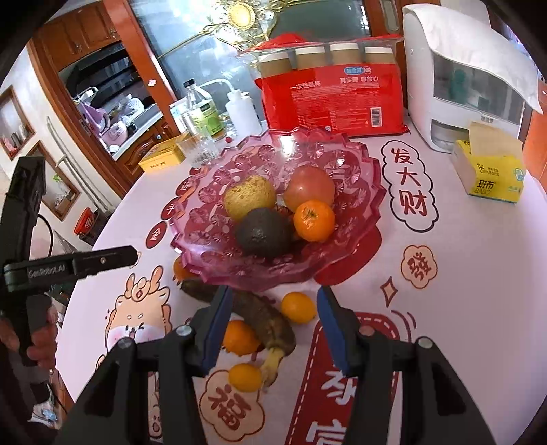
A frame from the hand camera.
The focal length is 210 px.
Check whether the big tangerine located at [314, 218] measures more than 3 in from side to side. no
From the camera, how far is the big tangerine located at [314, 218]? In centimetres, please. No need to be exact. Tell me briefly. The big tangerine located at [314, 218] appears at a camera distance of 21 cm.
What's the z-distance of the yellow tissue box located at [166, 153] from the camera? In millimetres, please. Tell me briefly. The distance from the camera to the yellow tissue box located at [166, 153] is 498 mm.
